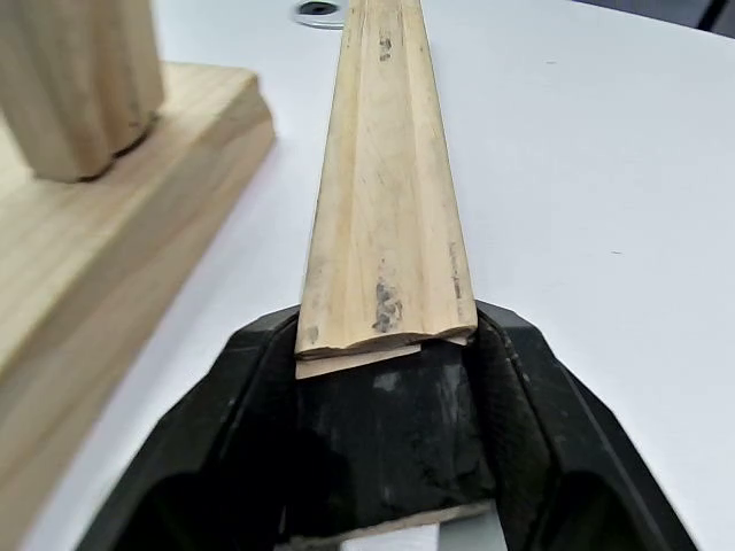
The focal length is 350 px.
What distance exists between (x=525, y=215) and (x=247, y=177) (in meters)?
0.11

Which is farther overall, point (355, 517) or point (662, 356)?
point (662, 356)

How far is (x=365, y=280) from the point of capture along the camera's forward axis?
0.09 meters

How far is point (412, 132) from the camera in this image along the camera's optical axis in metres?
0.12

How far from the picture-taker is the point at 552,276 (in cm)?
12.0

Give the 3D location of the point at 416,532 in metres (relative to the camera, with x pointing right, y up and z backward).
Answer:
(0.008, -0.053, -0.078)

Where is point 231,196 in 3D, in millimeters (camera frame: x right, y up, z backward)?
(-59, 38, -137)

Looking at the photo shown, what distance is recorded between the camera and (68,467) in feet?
0.27

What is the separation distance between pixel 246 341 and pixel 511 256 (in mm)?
92

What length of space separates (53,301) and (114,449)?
0.121ft

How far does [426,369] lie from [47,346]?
0.277 feet

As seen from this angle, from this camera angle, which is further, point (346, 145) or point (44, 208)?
point (346, 145)

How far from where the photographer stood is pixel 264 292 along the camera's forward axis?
0.342ft

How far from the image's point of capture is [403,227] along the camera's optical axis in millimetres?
96

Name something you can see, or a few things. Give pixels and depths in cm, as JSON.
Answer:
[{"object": "pale flat wooden strip", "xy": [381, 160], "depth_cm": 11.2}]

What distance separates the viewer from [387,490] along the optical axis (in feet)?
0.23

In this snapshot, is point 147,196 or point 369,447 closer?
point 369,447

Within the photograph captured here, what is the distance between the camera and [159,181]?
4.17 inches
